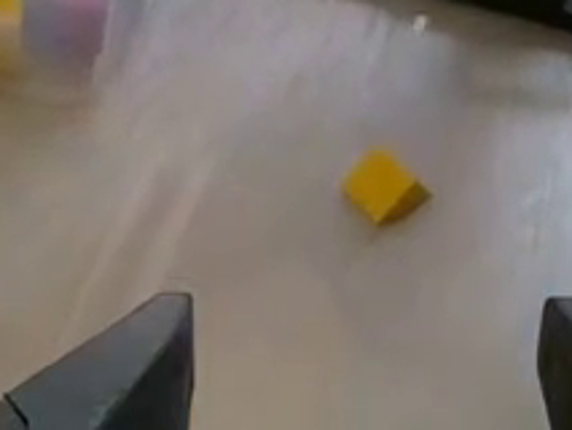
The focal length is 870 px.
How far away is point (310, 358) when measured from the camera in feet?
1.210

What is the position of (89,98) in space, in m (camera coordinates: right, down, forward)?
(-0.106, -0.063, 0.466)

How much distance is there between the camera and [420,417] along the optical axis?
14.05 inches

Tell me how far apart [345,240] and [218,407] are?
113 millimetres

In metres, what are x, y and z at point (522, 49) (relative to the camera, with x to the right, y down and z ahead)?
(0.155, -0.109, 0.573)

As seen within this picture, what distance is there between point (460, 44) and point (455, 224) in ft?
0.564

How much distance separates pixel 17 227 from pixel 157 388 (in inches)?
12.91

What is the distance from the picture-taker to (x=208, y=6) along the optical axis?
0.550 metres

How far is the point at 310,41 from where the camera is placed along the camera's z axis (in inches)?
21.30

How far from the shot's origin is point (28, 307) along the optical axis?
1.196 feet

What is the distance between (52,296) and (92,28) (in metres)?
0.144

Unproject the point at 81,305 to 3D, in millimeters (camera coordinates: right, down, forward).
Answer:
(-87, 38, 370)

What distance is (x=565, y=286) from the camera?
1.395 feet

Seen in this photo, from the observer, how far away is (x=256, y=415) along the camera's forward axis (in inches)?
13.60

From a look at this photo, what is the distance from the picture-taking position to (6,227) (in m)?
0.393

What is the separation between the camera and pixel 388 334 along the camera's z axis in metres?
0.385

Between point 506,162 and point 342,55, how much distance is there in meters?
0.122
